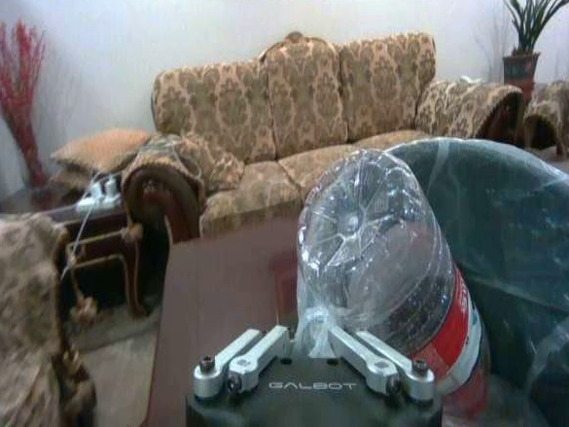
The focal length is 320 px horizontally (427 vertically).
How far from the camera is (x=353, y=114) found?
2262 millimetres

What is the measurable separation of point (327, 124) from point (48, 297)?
68.92 inches

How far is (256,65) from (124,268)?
1.253 m

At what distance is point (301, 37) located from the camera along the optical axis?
2304mm

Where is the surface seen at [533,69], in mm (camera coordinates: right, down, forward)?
(2061, -893, 2596)

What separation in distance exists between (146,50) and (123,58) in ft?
0.523

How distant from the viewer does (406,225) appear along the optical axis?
176 mm

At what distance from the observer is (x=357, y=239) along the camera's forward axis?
7.14 inches

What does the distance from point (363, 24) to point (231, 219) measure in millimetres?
1702

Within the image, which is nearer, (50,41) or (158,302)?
(158,302)

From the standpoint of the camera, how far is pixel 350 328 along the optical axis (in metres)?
0.166

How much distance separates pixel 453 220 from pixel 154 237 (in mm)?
1613

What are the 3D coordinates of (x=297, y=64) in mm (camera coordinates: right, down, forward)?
(85, -761, 2159)

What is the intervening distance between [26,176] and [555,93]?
310.9 cm

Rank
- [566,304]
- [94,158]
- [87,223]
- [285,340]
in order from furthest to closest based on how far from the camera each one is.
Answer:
[94,158] > [87,223] > [566,304] > [285,340]

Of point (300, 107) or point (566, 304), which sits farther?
point (300, 107)

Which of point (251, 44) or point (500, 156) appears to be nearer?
point (500, 156)

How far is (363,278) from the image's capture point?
0.556 ft

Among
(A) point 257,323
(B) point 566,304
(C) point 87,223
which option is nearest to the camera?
(B) point 566,304

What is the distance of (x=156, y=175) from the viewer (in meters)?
1.496

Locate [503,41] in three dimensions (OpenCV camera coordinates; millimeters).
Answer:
(1965, -1159, 2820)

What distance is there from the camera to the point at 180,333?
2.584ft

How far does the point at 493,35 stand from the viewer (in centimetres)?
278.2
